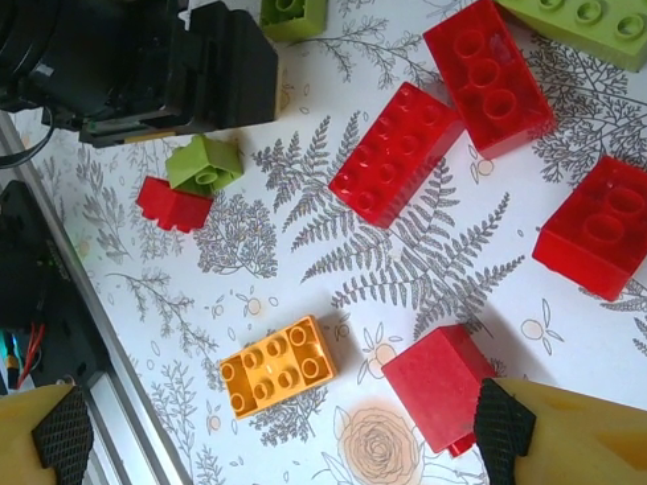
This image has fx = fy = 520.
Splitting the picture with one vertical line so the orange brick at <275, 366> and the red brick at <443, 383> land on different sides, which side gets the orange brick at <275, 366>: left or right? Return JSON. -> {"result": "left"}
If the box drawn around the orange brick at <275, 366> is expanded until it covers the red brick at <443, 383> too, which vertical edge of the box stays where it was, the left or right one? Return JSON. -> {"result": "left"}
